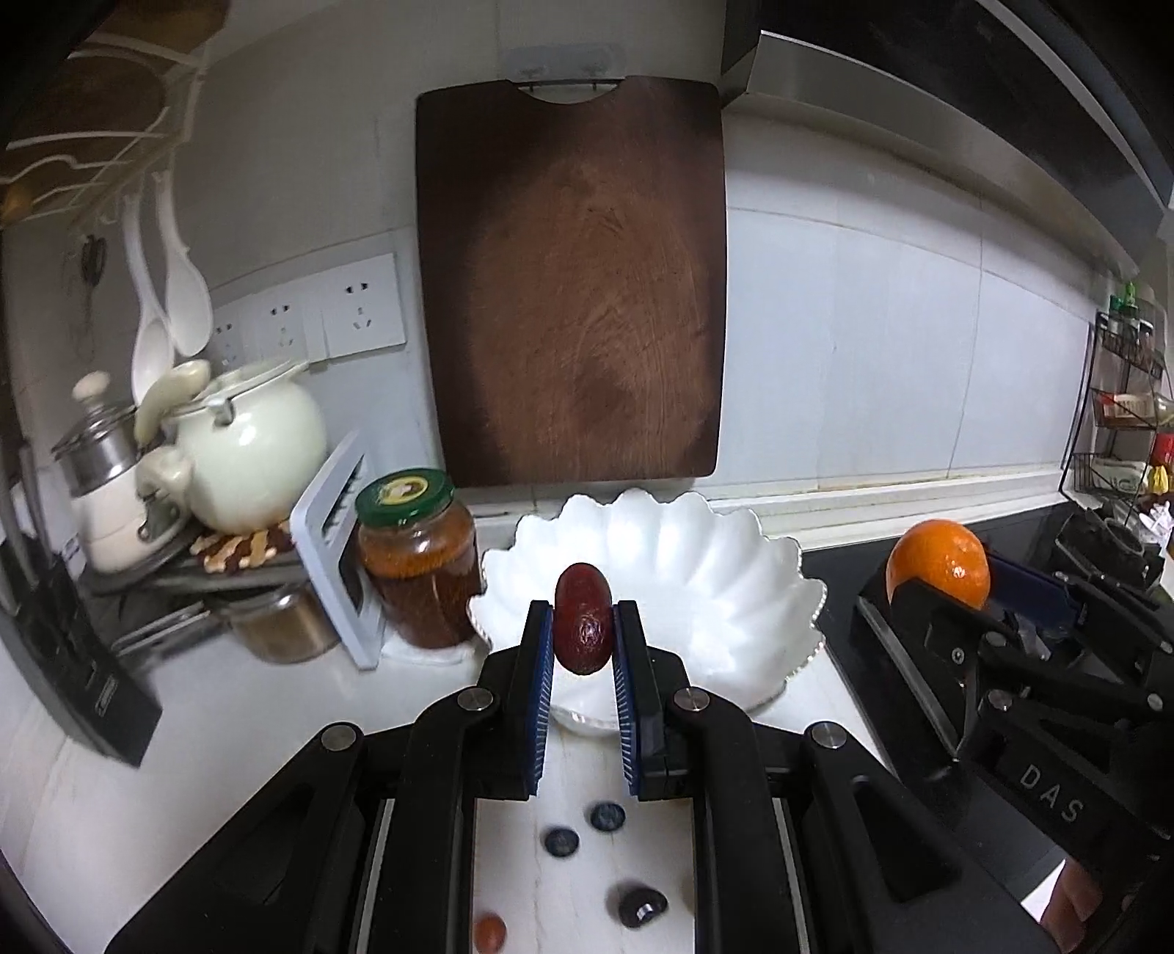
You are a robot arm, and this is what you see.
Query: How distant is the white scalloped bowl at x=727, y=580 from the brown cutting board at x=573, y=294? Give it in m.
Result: 0.300 metres
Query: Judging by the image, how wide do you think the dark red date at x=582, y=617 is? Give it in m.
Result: 0.016 metres
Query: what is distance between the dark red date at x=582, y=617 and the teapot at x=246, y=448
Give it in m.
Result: 0.319 metres
